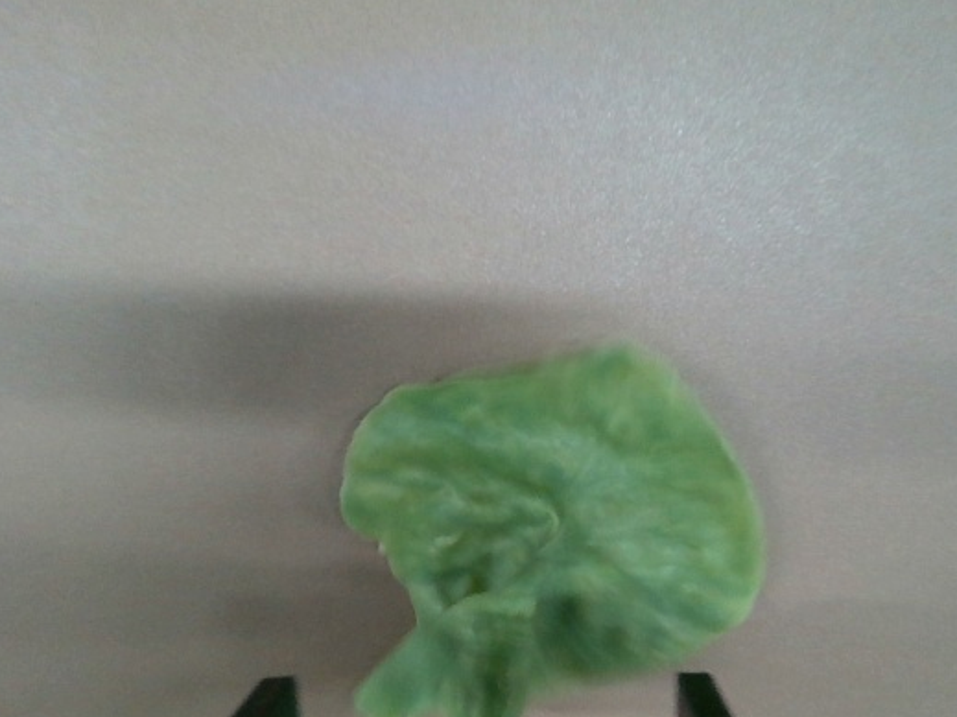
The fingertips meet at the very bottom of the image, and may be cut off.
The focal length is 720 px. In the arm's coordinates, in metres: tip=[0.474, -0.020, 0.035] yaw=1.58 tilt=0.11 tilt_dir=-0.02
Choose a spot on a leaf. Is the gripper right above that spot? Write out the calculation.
Leaf: at (557, 505)
Spot straight below the gripper: (494, 623)
Gap right in the picture ≈ 0.018 m
Gap up in the picture ≈ 0.032 m
Picture right, in the arm's axes = (cos(yaw), sin(yaw)) = (cos(1.58), sin(1.58)) = (-0.009, 1.000)
Picture up, in the arm's axes = (-sin(yaw), cos(yaw)) = (-1.000, -0.009)
Move = gap right * picture right + gap up * picture up = 0.018 * (-0.009, 1.000) + 0.032 * (-1.000, -0.009) = (-0.032, 0.018) m
New position = tip + move = (0.474, -0.020) + (-0.032, 0.018) = (0.442, -0.002) m
Distance to move = sqrt((-0.032)^2 + 0.018^2) = 0.037 m
Lined up (within 0.02 m)? 0.037 >= 0.02, so no
